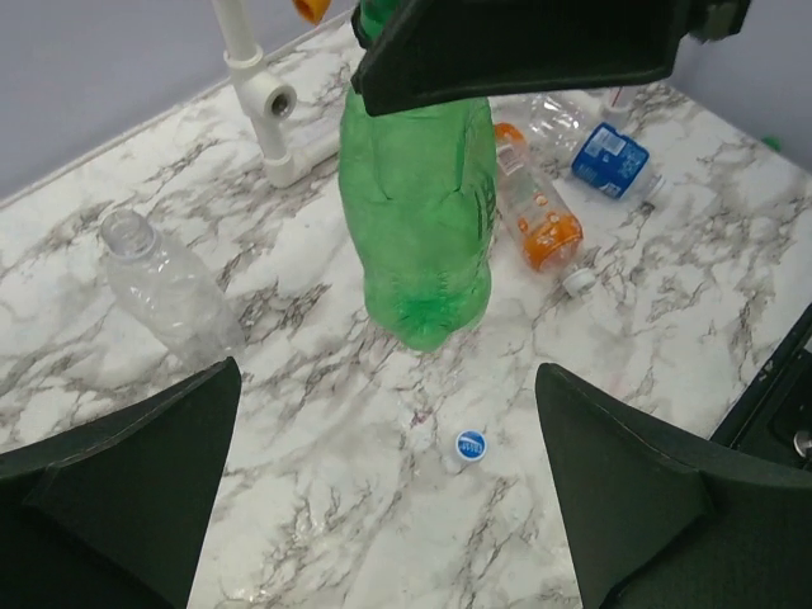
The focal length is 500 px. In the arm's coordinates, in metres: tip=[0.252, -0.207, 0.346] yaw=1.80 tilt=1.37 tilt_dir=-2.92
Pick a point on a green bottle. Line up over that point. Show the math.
Green bottle: pixel (415, 168)
Going straight down, the gripper lands at: (389, 510)
Offset right in the image ≈ 0.008 m
Offset up in the image ≈ 0.060 m
Image right, in the arm's axes = (cos(yaw), sin(yaw)) = (cos(1.80), sin(1.80)) = (-0.227, 0.974)
Image up, in the arm's axes = (-sin(yaw), cos(yaw)) = (-0.974, -0.227)
Move = offset right × image right + offset up × image up = 0.008 × (-0.227, 0.974) + 0.060 × (-0.974, -0.227) = (-0.060, -0.006) m
Goal = tip + move = (0.252, -0.207) + (-0.060, -0.006) = (0.192, -0.213) m
Distance to move = √((-0.060)² + (-0.006)²) = 0.060 m
Lined up before the move (within 0.02 m)? 0.060 ≥ 0.02, so no
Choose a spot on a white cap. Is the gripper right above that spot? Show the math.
White cap: pixel (579, 282)
Going straight down, the gripper lands at: (389, 510)
Offset right in the image ≈ 0.190 m
Offset up in the image ≈ 0.213 m
Image right, in the arm's axes = (cos(yaw), sin(yaw)) = (cos(1.80), sin(1.80)) = (-0.227, 0.974)
Image up, in the arm's axes = (-sin(yaw), cos(yaw)) = (-0.974, -0.227)
Move = offset right × image right + offset up × image up = 0.190 × (-0.227, 0.974) + 0.213 × (-0.974, -0.227) = (-0.251, 0.137) m
Goal = tip + move = (0.252, -0.207) + (-0.251, 0.137) = (0.001, -0.070) m
Distance to move = √((-0.251)² + 0.137²) = 0.286 m
Lined up (within 0.02 m)? 0.286 ≥ 0.02, so no
